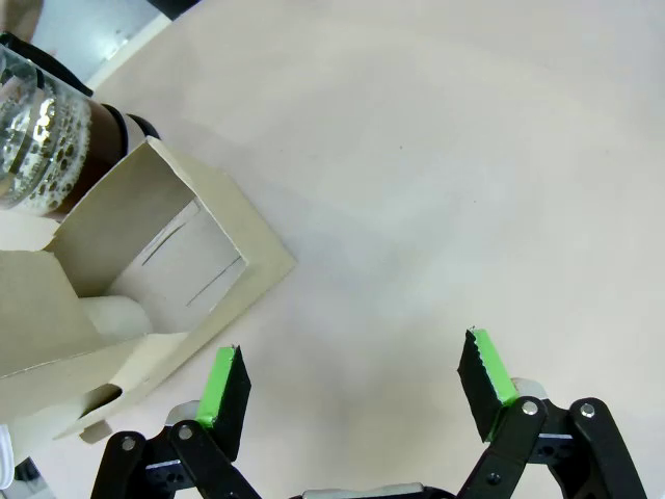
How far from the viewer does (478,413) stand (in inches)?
4.33

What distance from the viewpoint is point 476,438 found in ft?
0.724

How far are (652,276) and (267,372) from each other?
0.289m

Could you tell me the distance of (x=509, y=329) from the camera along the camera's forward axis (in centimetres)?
22.2

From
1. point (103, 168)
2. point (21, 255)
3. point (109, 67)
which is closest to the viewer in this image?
point (21, 255)

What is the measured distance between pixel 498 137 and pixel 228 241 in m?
0.196

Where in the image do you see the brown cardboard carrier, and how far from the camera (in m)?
[223,265], 0.251 m

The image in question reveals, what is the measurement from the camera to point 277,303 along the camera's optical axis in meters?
0.245

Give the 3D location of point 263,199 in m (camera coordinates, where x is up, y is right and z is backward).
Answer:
(0.038, -0.047, -0.250)

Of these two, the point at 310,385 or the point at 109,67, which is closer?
the point at 310,385

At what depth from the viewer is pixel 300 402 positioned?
23.9 cm

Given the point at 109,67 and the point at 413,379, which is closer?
the point at 413,379

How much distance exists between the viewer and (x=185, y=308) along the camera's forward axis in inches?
9.98

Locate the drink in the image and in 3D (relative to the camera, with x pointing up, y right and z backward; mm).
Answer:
(100, 125), at (87, -156, -210)

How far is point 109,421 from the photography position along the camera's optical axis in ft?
0.855

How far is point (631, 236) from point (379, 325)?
19.5 centimetres

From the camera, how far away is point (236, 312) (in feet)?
0.755

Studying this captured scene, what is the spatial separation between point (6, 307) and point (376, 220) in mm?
210

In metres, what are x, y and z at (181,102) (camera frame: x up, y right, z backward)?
(0.120, -0.119, -0.265)
